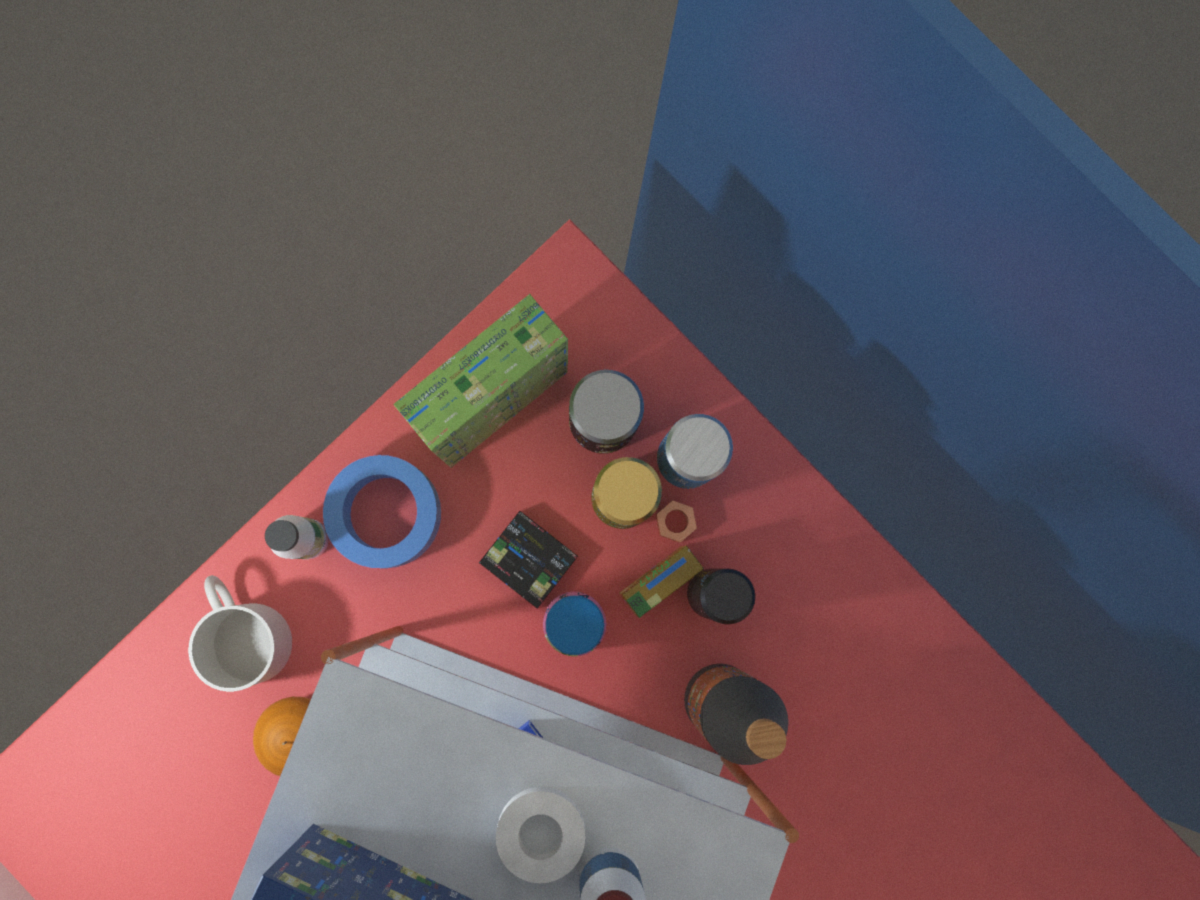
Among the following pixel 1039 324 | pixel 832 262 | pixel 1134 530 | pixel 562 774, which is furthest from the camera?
pixel 832 262

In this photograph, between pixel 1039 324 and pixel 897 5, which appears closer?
pixel 897 5

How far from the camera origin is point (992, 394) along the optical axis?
1152 millimetres

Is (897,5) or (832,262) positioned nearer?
(897,5)

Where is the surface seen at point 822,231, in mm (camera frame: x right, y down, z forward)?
(216, -212, 1176)

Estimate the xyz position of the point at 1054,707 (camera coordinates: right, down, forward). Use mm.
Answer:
(725, 411, 1931)

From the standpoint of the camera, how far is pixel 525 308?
1116 mm

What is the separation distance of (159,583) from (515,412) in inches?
46.63

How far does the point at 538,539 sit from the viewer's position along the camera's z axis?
126.6cm

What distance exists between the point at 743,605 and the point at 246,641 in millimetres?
520

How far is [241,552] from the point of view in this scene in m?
1.28

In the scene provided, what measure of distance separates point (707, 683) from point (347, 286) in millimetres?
1336

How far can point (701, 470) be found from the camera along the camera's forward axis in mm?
1176

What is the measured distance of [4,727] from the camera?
215.6 centimetres

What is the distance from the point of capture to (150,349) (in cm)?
222.9

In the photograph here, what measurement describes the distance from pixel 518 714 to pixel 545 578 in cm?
21.1

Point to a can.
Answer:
(694, 451)

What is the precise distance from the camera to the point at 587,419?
1190mm
